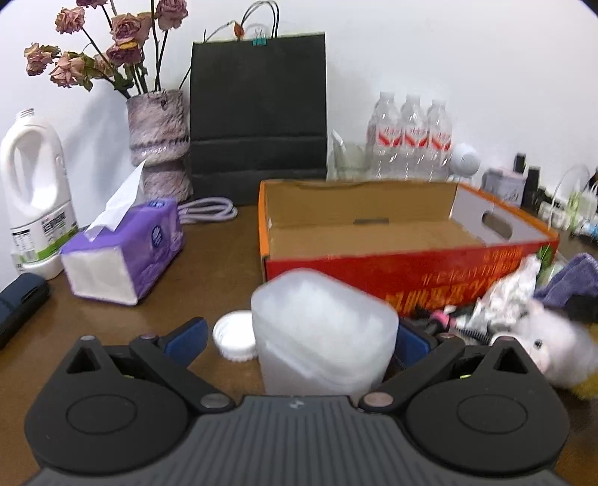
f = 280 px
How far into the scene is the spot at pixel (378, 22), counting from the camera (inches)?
It's roughly 17.9 inches from the lens.
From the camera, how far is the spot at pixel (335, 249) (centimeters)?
Estimated at 35.2 centimeters.
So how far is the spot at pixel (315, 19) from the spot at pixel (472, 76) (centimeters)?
They're about 40.7 centimeters apart.
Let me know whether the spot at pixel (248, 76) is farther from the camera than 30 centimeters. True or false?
true
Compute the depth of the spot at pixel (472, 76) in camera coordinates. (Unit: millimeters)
Roughly 495 millimeters from the viewpoint.
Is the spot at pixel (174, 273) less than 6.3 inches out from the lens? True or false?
false
